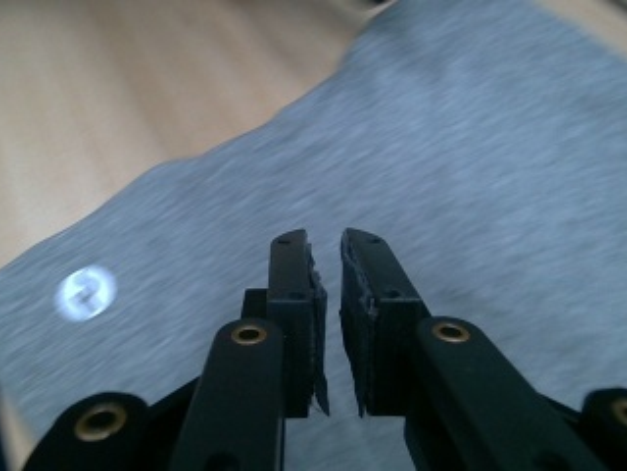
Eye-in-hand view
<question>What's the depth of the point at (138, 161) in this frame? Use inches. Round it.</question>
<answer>8</answer>
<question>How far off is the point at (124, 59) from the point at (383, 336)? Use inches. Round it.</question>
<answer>9</answer>
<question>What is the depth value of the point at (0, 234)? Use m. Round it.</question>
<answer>0.19</answer>
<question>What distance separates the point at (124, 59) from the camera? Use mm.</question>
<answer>231</answer>
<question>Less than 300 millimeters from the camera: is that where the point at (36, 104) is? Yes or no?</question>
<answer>Yes</answer>
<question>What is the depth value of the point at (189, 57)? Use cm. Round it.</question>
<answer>23</answer>
